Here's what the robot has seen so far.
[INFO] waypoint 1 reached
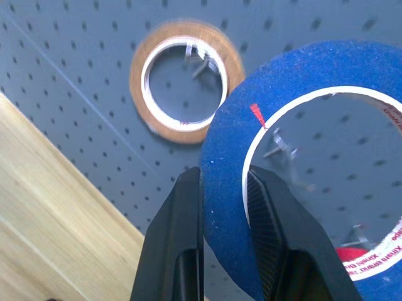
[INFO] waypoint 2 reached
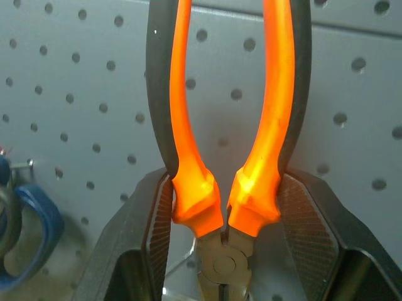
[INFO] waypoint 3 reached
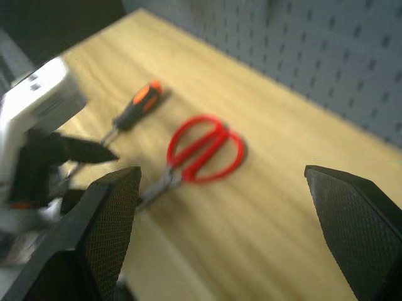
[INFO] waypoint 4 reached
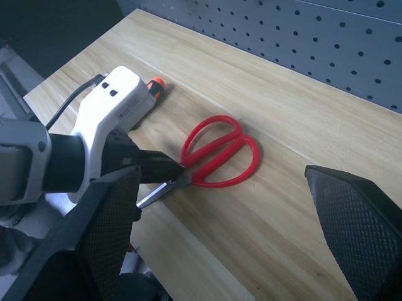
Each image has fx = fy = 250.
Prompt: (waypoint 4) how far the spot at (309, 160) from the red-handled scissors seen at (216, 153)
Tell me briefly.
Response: 10.6 cm or so.

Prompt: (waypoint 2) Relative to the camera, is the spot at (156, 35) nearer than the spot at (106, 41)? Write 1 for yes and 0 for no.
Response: 1

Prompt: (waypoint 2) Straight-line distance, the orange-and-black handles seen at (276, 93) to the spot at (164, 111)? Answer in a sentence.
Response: The distance is about 3.4 cm.

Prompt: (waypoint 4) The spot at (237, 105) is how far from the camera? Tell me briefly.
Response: Looks like 33.5 cm.

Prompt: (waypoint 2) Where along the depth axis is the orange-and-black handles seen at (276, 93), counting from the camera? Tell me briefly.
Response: About 7.5 cm.

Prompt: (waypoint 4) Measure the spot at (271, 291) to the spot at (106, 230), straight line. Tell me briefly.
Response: Around 20.6 cm.

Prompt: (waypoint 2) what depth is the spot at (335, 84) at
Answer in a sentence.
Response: The depth is 12.0 cm.

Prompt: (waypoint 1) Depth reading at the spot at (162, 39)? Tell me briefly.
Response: Somewhere near 21.7 cm.

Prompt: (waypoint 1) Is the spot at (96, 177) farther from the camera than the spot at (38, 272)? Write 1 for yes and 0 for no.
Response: 1

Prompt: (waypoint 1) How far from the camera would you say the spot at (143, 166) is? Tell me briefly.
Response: 29.8 cm, roughly.

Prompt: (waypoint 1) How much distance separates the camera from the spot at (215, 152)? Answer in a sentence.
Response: I'd estimate 9.6 cm.

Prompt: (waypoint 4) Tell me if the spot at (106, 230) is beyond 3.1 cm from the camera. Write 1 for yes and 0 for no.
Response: 1

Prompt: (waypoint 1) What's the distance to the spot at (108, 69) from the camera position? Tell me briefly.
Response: 25.2 cm from the camera.

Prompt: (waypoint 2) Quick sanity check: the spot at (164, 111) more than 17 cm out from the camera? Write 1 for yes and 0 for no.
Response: 0

